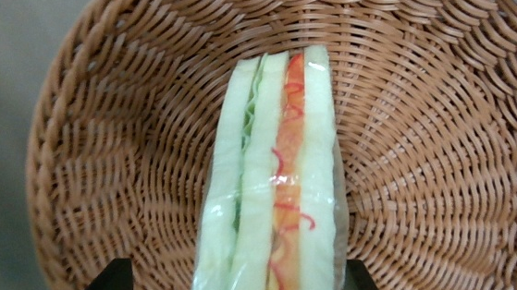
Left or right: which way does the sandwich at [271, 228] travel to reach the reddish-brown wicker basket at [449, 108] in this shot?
right
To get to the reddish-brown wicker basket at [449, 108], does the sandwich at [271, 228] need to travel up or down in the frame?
up
